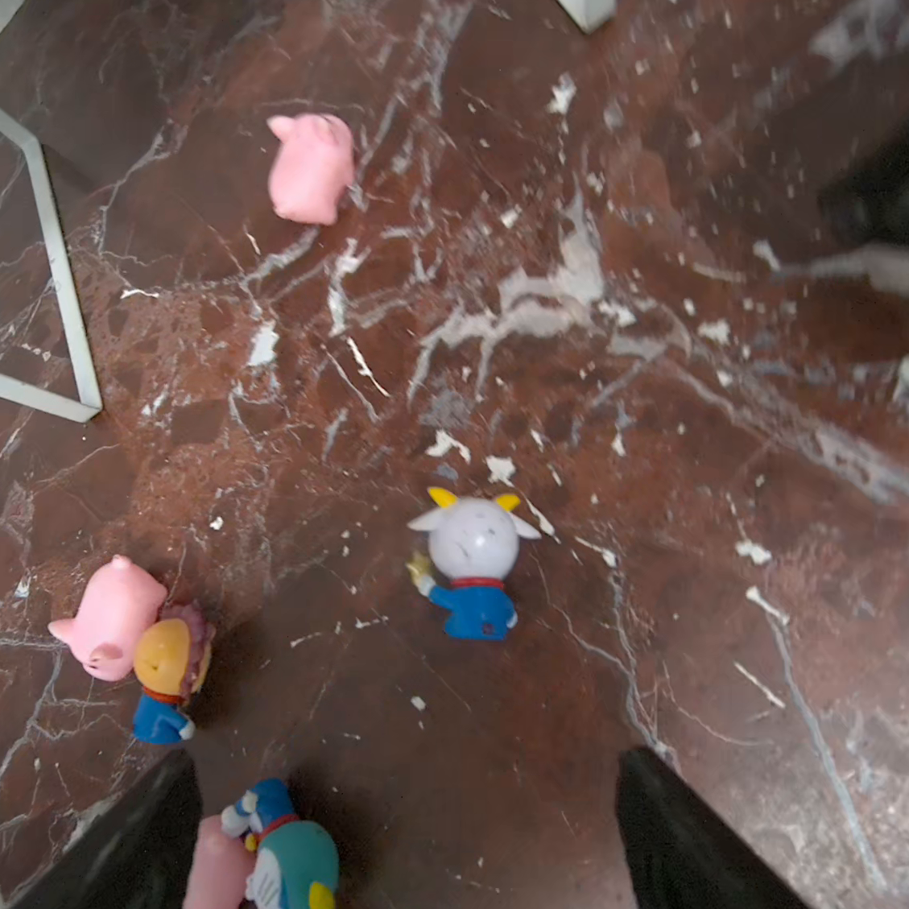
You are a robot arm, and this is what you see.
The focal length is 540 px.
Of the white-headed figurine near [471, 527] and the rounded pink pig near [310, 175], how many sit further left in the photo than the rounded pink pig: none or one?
None.

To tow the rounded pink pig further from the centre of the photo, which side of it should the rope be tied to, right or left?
Left.

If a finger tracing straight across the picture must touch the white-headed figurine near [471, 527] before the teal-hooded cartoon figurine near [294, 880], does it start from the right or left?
Right.

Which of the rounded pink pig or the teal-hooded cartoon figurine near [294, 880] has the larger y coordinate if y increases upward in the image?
The rounded pink pig.

